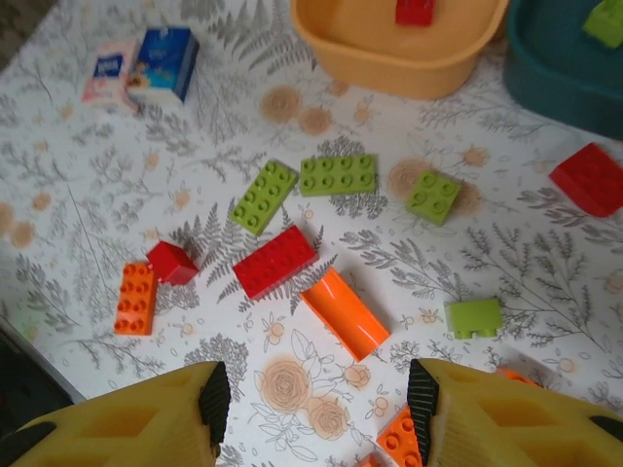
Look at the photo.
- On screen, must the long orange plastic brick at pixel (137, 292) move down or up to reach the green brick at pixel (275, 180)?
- Up.
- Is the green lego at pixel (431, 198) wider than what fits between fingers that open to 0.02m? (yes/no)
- Yes.
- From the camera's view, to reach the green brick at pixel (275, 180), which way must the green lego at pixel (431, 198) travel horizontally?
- Left.
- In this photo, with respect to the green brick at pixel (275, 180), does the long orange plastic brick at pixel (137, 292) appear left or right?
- Left.
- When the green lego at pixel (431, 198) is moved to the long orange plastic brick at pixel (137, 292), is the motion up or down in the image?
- Down.
